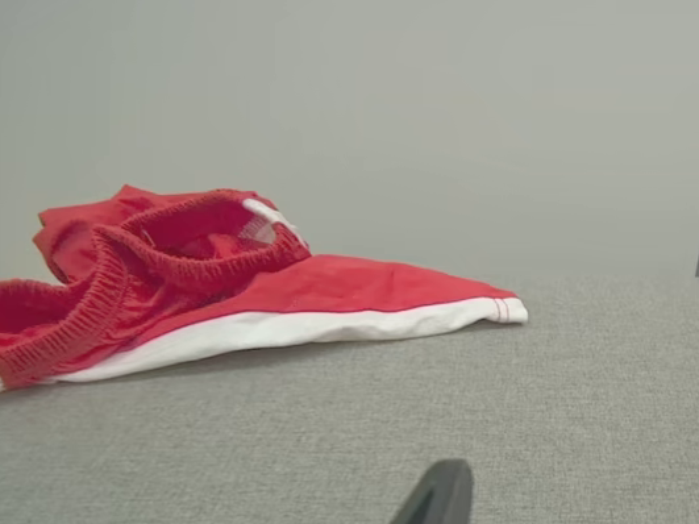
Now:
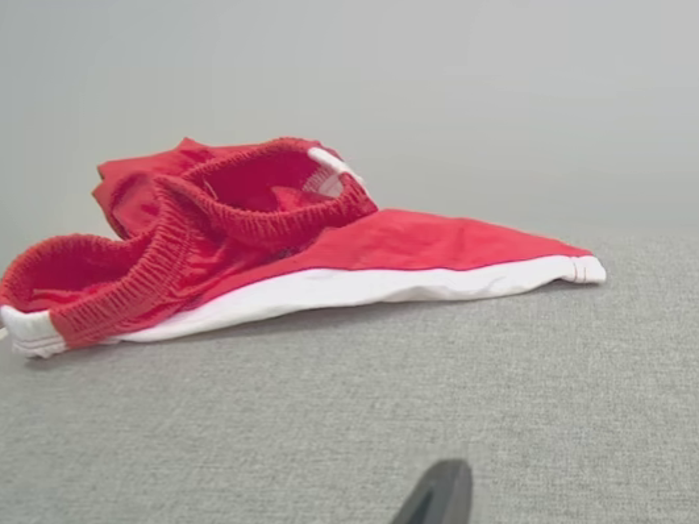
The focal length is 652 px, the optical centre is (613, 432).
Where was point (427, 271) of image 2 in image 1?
[356, 313]
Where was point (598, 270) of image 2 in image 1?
[521, 310]
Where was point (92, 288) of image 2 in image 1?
[31, 331]
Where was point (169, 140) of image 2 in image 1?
[108, 188]
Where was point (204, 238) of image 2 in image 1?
[141, 284]
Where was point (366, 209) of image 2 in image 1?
[299, 256]
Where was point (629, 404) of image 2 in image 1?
[541, 435]
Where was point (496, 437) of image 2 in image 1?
[414, 467]
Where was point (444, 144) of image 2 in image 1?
[387, 186]
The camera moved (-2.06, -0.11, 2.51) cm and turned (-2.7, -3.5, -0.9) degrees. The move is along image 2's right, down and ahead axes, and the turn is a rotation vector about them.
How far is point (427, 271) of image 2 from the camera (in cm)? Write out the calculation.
Same point in image 1: (356, 313)
Lens distortion: small
Without the rotation = (356, 313) rotated by (2.7, 3.5, 0.9) degrees = (401, 280)
Parallax in x = 401 − 427 = -26 px
Pixels from centre = 401 − 613 = -212 px
Depth = (focal length × move right − pixels from centre × move ahead) / parallax = (652 × (-2.06) − (-212) × 2.51) / (-26) = (-1343.12 − (-532.12)) / (-26) = -811 / (-26) = 31.2 cm
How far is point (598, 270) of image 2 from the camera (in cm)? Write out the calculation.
Same point in image 1: (521, 310)
Lens distortion: small
Without the rotation = (521, 310) rotated by (2.7, 3.5, 0.9) degrees = (563, 278)
Parallax in x = 563 − 598 = -35 px
Pixels from centre = 563 − 613 = -50 px
Depth = (focal length × move right − pixels from centre × move ahead) / parallax = (652 × (-2.06) − (-50) × 2.51) / (-35) = (-1343.12 − (-125.5)) / (-35) = -1217.62 / (-35) = 34.8 cm
